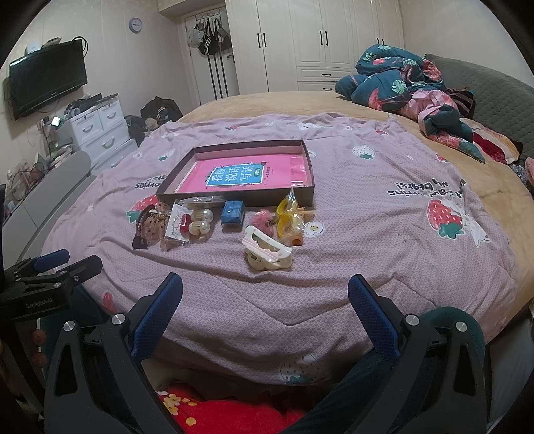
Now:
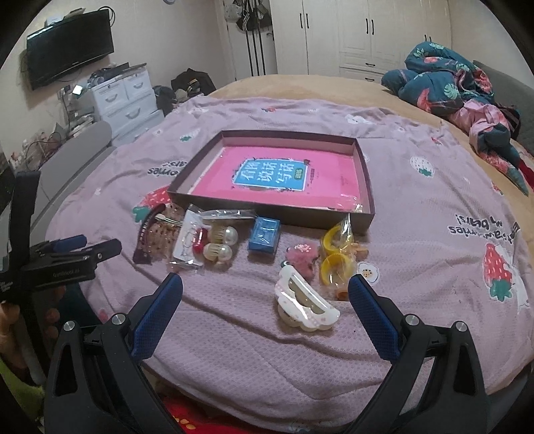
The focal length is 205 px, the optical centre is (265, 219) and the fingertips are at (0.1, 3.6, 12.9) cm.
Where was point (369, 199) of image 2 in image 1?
[311, 179]
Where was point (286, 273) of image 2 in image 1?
[249, 231]
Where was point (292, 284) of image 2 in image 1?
[255, 236]
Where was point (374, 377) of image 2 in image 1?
[334, 298]
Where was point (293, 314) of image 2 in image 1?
[257, 255]
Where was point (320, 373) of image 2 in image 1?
[287, 299]
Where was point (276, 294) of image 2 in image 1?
[244, 247]
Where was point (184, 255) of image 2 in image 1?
[173, 234]
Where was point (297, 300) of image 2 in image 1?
[259, 246]
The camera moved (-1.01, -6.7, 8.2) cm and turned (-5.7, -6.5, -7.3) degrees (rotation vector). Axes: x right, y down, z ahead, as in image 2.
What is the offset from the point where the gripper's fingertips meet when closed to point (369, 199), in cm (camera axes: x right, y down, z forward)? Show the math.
In image 1: (311, 179)
Lens distortion: small
Corrected for the turn = (311, 179) rotated by (5.7, 6.5, 7.3) degrees = (344, 164)
Shift in y = 164 - 199 = -35 px
Pixels from centre = 164 - 219 = -55 px
Depth = (focal length × move down - pixels from centre × move ahead) / shift = (205 × (-6.7) - (-55) × 8.2) / (-35) = (-1373.5 - (-451)) / (-35) = -922.5 / (-35) = 26.4 cm
Right of the camera ≈ 14.8 cm
Down from the camera ≈ -2.8 cm
Offset = (right, down, depth) - fingertips = (14.8, -2.8, 26.4) - (0.1, 3.6, 12.9) = (14.7, -6.4, 13.5) cm
Would closing now pinch that exact spot? no
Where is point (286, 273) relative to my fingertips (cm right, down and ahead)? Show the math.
In image 1: (249, 231)
Lens distortion: small
Corrected for the turn = (249, 231) rotated by (5.7, 6.5, 7.3) degrees = (272, 210)
Shift in y = 210 - 273 = -63 px
Pixels from centre = 210 - 219 = -9 px
Depth = (focal length × move down - pixels from centre × move ahead) / shift = (205 × (-6.7) - (-9) × 8.2) / (-63) = (-1373.5 - (-73.8)) / (-63) = -1299.7 / (-63) = 20.6 cm
Right of the camera ≈ 2.2 cm
Down from the camera ≈ 5.6 cm
Offset = (right, down, depth) - fingertips = (2.2, 5.6, 20.6) - (0.1, 3.6, 12.9) = (2.1, 2.0, 7.7) cm
Would closing now pinch that exact spot? no
